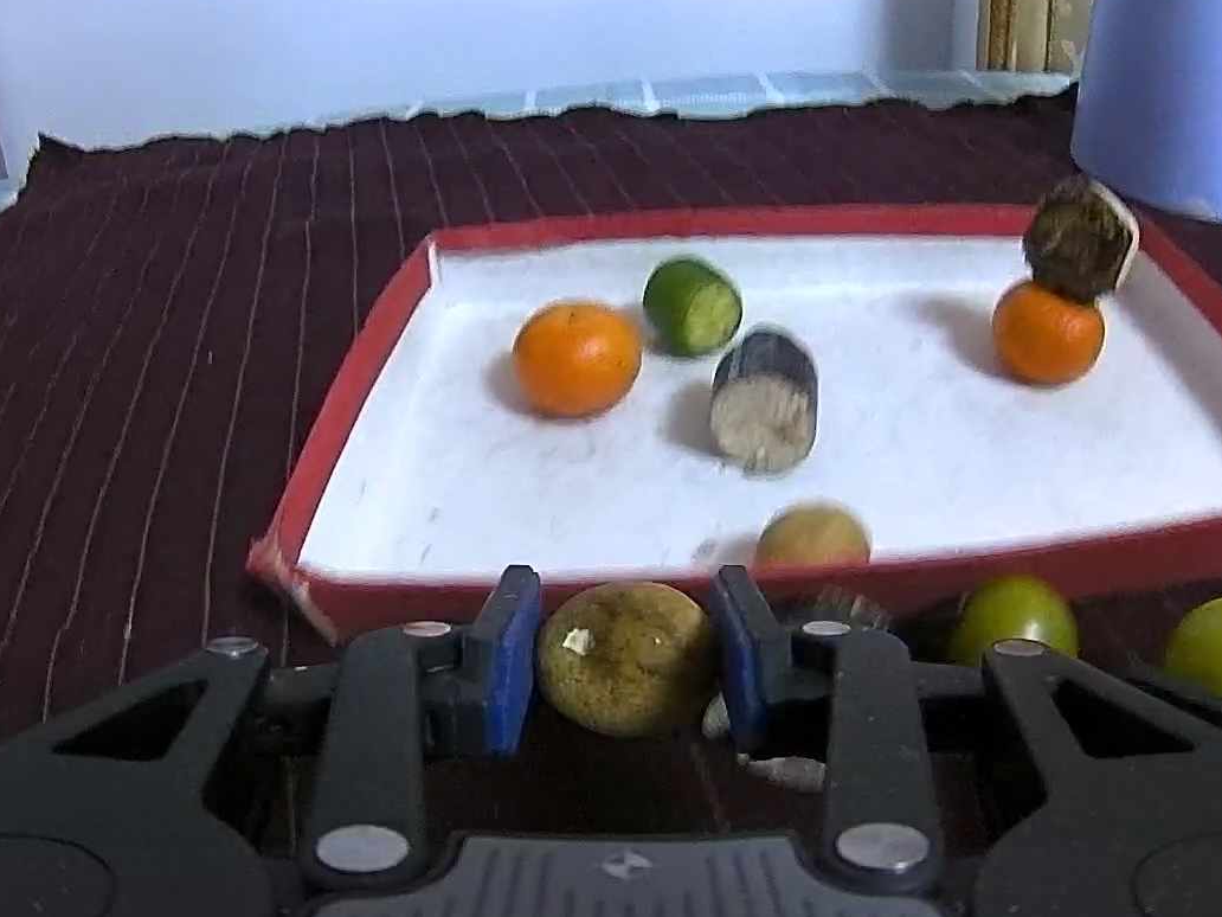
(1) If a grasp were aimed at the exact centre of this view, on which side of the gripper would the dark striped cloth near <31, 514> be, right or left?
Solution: Left.
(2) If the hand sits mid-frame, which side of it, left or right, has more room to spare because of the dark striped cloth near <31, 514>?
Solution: Right.
